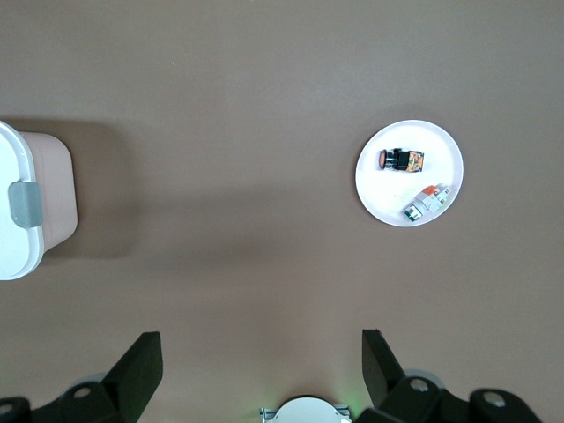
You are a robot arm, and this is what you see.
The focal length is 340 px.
In terms of distance to the camera, between pixel (x=159, y=18) and pixel (x=80, y=360) the larger belongs to pixel (x=80, y=360).
Going straight from pixel (x=80, y=360) to pixel (x=329, y=292) covers 54.3 centimetres.
In the real scene, pixel (x=512, y=330) and pixel (x=500, y=324) are separated by 2.9 centimetres, point to point.
The Euclidean distance from pixel (x=245, y=347) to pixel (x=134, y=63) measures 57.0 centimetres.
In this image, the depth of pixel (x=134, y=63) is roughly 57.9 centimetres.
